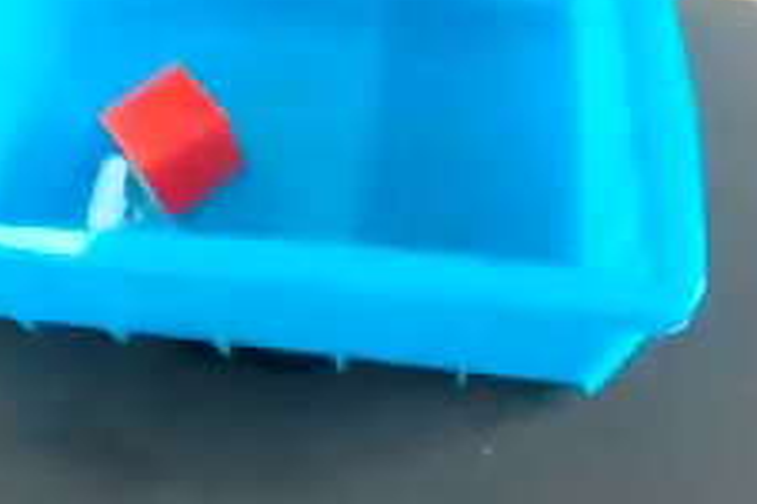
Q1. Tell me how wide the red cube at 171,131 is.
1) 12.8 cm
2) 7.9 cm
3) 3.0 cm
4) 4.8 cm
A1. 3)

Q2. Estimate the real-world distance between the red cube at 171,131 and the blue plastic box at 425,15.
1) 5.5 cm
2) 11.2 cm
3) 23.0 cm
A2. 2)

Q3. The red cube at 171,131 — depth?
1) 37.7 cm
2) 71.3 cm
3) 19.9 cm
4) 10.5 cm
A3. 3)

